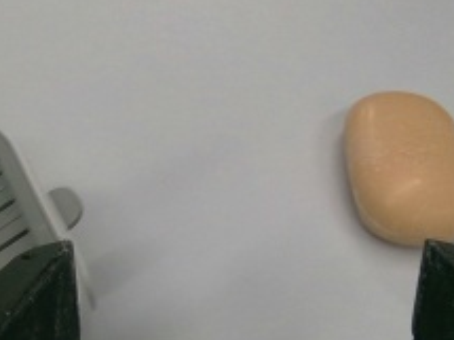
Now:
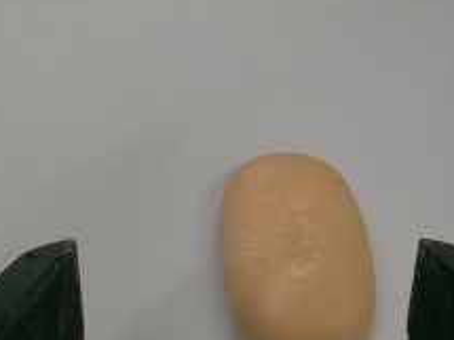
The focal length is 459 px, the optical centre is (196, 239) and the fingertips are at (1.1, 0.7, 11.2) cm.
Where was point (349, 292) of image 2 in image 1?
out of view
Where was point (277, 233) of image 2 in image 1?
[398, 141]
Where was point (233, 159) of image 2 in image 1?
[351, 97]
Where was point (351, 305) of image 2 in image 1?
out of view
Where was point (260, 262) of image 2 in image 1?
[386, 161]
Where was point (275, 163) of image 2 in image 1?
[389, 96]
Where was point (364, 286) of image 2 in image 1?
out of view
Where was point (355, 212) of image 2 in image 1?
out of view
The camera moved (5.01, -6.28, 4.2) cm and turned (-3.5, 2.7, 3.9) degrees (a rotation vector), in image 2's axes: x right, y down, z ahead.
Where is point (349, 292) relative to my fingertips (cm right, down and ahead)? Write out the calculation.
In image 1: out of view, so can't triangulate
Depth ≈ 16.5 cm
Right of the camera = (x - centre x) * depth / focal length = (349 - 196) * 16.5 / 459 = 5.5 cm
Down from the camera = (y - centre y) * depth / focal length = (292 - 239) * 16.5 / 459 = 1.9 cm
From the fingertips = (right, down, depth) - fingertips = (5.5, 1.9, 16.5) - (1.1, 0.7, 11.2) = (4.4, 1.2, 5.3) cm
Between the fingers? no
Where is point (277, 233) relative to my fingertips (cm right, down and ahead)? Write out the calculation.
In image 1: (398, 141)
Lens distortion: small
With the camera's turn undone = (398, 141) rotated by (3.5, -2.7, -3.9) degrees = (368, 101)
Disparity in y = 101 - 233 = -132 px
Pixels from centre = 101 - 239 = -138 px
Depth = (focal length * move down - pixels from centre * move ahead) / disparity = (459 * (-6.28) - (-138) * 4.2) / (-132) = (-2882.52 - (-579.6)) / (-132) = -2302.92 / (-132) = 17.4 cm
Right of the camera = (x - centre x) * depth / focal length = (277 - 196) * 17.4 / 459 = 3.1 cm
Down from the camera = (y - centre y) * depth / focal length = (233 - 239) * 17.4 / 459 = -0.2 cm
From the fingertips = (right, down, depth) - fingertips = (3.1, -0.2, 17.4) - (1.1, 0.7, 11.2) = (2.0, -0.9, 6.2) cm
Between the fingers? no
